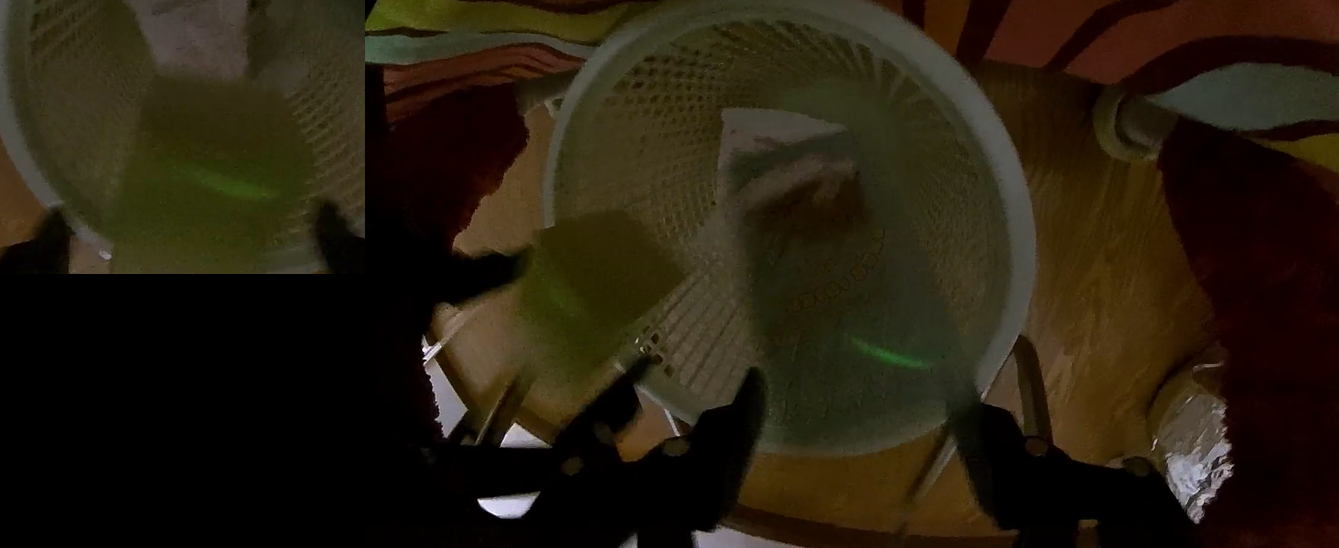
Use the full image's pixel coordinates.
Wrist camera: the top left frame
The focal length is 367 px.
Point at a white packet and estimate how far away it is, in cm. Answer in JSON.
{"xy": [191, 5], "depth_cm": 22.2}
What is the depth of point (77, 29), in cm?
16.7
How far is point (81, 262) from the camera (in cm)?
50.3
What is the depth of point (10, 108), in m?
0.119
